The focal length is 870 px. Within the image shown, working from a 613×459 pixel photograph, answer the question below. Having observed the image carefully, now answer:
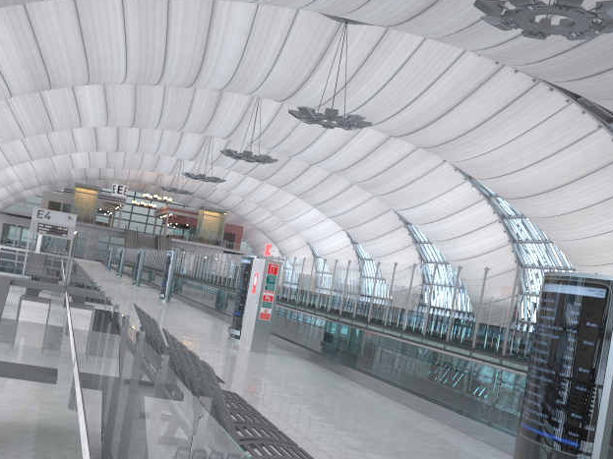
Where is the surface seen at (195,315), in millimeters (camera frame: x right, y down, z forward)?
(-3380, 2603, 26281)

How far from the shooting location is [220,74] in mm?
47138

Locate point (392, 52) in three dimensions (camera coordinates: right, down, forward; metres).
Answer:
(4.24, -8.84, 44.59)

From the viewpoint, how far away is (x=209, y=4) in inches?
1628

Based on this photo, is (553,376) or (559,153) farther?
(559,153)

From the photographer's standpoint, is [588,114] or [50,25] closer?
[50,25]

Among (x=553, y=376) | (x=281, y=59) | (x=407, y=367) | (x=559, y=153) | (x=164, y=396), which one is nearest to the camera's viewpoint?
(x=164, y=396)

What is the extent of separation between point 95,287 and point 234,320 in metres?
9.51

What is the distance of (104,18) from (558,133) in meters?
24.4

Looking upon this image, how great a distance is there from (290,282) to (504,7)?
9355 millimetres

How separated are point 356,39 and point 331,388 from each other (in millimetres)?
33281

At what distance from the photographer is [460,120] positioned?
160ft

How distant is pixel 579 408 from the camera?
21.8 feet

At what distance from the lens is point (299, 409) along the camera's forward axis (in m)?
10.1

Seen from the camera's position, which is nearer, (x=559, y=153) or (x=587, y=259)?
(x=559, y=153)

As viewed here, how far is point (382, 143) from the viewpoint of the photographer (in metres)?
64.8

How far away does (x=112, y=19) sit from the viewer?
41.5 m

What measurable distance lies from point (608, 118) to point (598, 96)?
9718mm

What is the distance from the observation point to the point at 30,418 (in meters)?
30.8

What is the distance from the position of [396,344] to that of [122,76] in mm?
36933

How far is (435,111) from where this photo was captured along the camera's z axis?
4849cm

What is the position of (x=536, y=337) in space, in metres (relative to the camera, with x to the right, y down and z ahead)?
(1.90, 0.90, 7.35)

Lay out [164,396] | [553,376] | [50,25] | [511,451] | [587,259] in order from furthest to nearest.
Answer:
1. [587,259]
2. [50,25]
3. [511,451]
4. [553,376]
5. [164,396]
